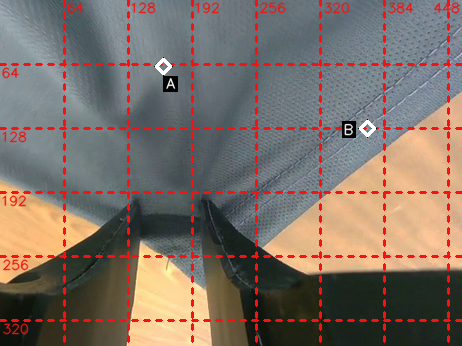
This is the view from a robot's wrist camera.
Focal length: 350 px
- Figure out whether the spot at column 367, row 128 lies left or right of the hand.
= right
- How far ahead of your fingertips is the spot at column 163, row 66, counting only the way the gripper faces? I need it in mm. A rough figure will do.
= 13
